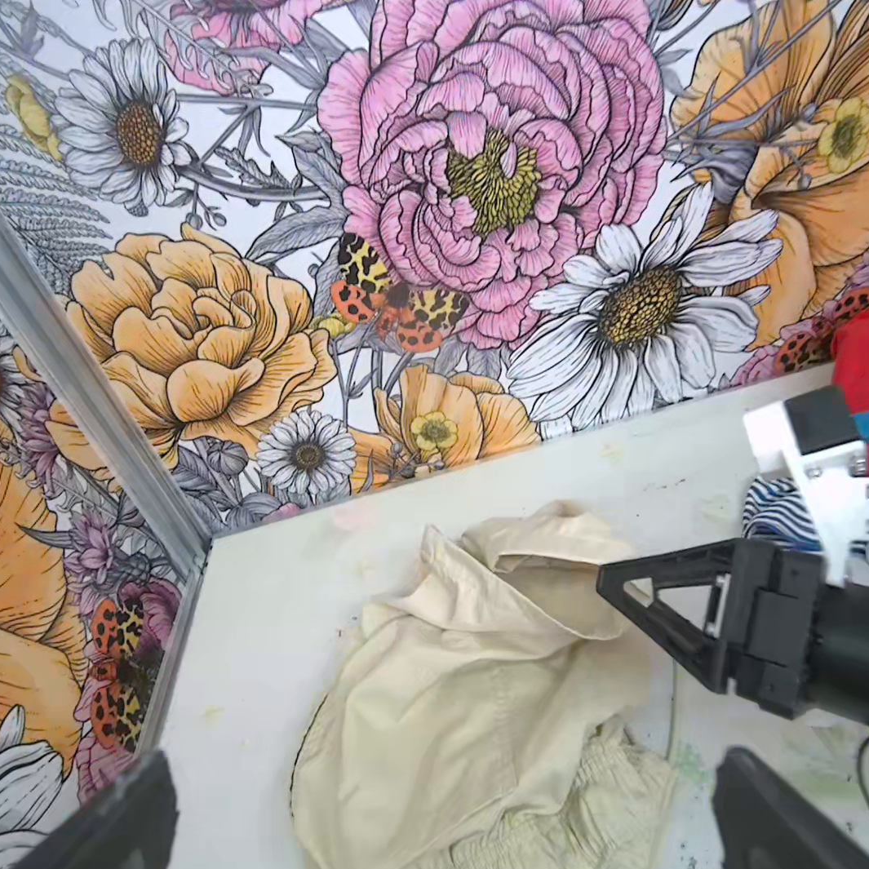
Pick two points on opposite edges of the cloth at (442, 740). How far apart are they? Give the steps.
Real span ≈ 24.2 cm
Endpoints: (305, 740), (623, 740)
Span in the image = 623 − 305 = 318 px
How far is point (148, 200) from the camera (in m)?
0.54
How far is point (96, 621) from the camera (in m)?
0.57
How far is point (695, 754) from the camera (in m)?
0.41
